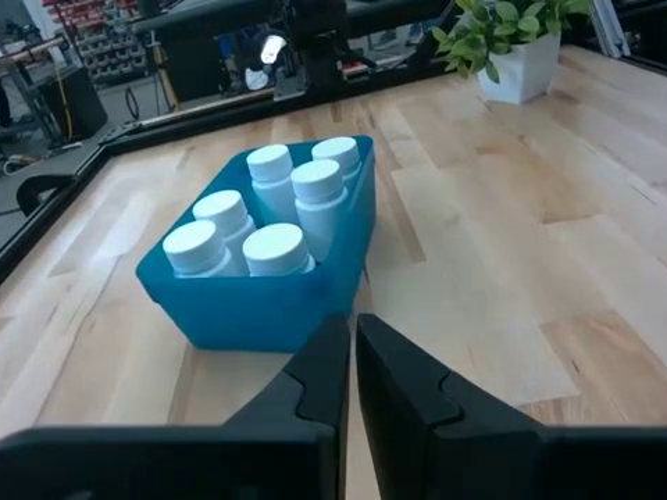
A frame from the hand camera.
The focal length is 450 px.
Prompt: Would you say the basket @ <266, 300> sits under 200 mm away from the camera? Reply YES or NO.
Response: NO.

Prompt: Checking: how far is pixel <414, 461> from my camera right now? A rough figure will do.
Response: Approx. 64 mm.

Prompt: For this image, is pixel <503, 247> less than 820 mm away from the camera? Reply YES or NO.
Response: YES.

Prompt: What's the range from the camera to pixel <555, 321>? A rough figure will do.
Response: Approx. 273 mm.

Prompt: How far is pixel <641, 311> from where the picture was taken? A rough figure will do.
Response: Approx. 266 mm.

